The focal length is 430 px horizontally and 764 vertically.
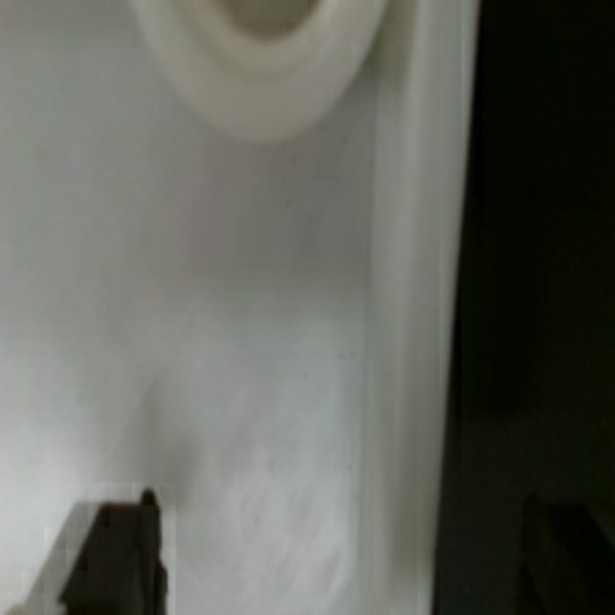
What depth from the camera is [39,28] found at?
0.245ft
